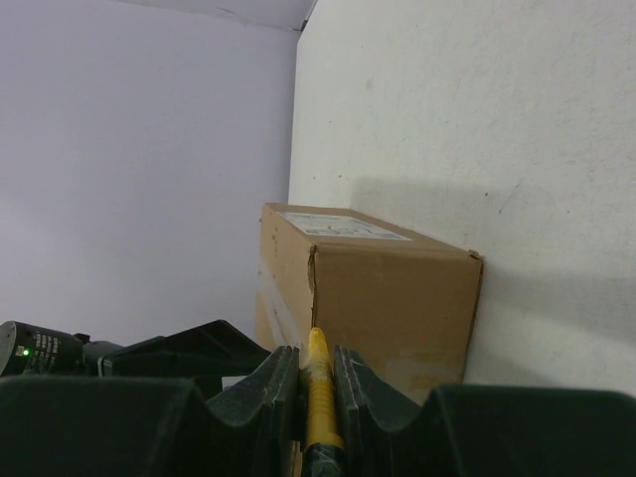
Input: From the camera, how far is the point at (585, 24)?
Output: approx. 17.0 cm
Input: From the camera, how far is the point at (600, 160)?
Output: approx. 15.9 cm
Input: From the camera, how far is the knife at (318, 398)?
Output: approx. 10.3 cm
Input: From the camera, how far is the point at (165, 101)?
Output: approx. 86.4 cm
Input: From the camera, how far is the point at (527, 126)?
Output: approx. 20.0 cm
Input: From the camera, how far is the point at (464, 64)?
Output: approx. 25.8 cm
